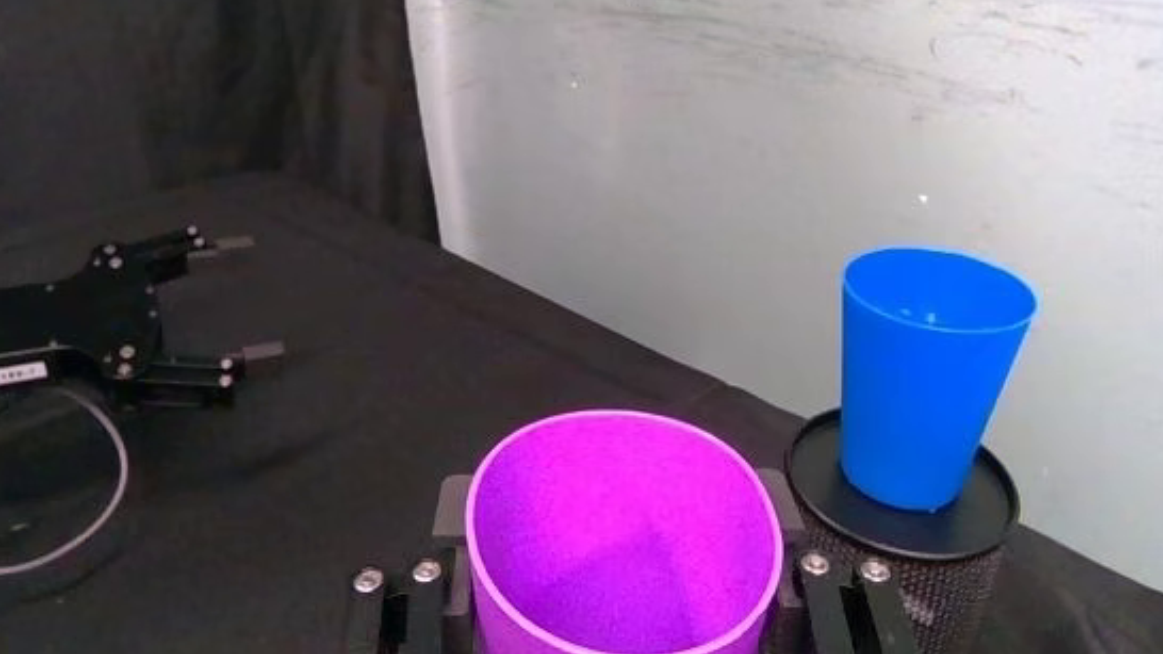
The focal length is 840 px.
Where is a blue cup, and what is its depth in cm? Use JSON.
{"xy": [940, 344], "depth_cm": 26.6}
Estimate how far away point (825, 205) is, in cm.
78.0
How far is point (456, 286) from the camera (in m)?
0.662
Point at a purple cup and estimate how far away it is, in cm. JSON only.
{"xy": [623, 531], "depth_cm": 16.8}
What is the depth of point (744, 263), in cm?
86.7
